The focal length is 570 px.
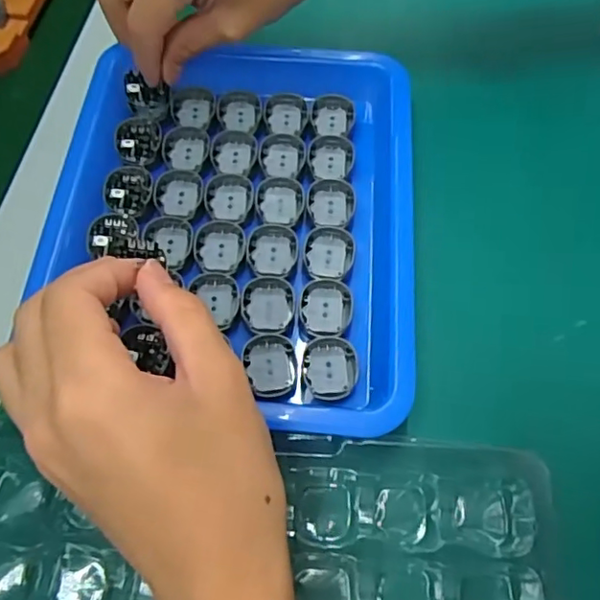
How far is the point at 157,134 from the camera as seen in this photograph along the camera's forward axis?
1.030 feet

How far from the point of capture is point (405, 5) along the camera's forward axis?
0.369 metres

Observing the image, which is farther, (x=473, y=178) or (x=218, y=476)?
(x=473, y=178)

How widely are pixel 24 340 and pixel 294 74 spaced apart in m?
0.219

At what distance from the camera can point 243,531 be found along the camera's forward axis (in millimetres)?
168

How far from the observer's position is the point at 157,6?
26.1 cm

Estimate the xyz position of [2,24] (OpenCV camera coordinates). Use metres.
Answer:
(-0.188, -0.174, 0.360)

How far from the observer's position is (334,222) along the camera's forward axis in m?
0.293

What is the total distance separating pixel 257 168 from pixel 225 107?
1.83 inches

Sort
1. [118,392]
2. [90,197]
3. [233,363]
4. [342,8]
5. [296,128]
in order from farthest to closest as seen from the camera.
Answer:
[342,8] → [296,128] → [90,197] → [233,363] → [118,392]

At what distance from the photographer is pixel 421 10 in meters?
0.370

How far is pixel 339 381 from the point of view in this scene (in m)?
0.256

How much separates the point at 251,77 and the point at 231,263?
11.8cm

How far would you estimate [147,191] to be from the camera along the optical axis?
0.297 m

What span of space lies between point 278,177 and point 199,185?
0.137 ft

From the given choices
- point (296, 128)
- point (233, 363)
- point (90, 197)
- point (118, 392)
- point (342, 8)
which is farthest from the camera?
point (342, 8)

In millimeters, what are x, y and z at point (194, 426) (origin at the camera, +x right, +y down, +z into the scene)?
(-31, 38, 169)

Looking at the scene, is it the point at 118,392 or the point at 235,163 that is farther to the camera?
the point at 235,163

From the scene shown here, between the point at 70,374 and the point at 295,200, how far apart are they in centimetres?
16.9

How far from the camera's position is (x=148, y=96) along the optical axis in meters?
0.317

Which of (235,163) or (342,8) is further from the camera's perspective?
(342,8)

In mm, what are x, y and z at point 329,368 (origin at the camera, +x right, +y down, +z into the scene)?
(13, 31, 260)

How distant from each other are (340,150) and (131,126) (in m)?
0.116
